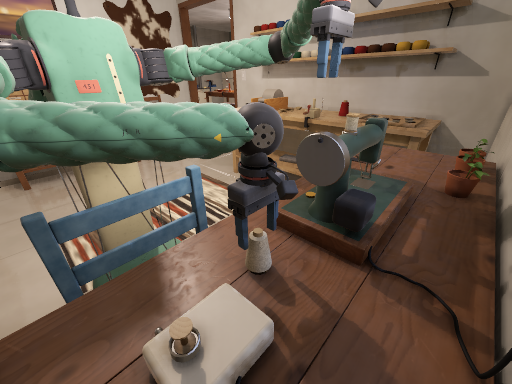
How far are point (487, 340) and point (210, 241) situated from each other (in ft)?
1.816

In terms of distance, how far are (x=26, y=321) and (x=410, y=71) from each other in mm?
3103

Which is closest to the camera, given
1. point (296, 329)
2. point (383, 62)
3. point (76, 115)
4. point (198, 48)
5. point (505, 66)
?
point (76, 115)

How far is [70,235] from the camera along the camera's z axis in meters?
0.513

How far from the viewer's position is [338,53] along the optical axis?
21.80 inches

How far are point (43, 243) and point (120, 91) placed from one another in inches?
24.10

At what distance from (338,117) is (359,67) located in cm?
55.5

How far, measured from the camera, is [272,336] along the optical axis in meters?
0.358

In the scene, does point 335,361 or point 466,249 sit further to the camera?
point 466,249

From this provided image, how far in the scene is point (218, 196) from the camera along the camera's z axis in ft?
8.055

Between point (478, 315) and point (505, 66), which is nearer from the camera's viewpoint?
point (478, 315)

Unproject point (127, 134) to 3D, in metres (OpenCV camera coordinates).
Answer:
(-0.170, -0.076, 0.304)

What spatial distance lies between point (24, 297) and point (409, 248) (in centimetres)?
197.1

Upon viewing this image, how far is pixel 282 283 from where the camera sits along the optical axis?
1.563 feet

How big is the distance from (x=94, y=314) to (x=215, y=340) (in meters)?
0.255

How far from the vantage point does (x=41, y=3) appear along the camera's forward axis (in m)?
2.555

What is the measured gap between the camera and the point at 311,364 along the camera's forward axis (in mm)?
349

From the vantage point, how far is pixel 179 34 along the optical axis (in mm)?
3723

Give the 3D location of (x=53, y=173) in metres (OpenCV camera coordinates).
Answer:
(-2.703, -0.247, 3.071)

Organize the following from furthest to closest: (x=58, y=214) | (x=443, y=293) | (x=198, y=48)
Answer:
(x=58, y=214), (x=198, y=48), (x=443, y=293)

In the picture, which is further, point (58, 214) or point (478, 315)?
point (58, 214)

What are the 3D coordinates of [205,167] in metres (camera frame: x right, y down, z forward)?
(-0.715, -0.347, 3.256)

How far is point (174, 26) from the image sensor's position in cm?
363.3
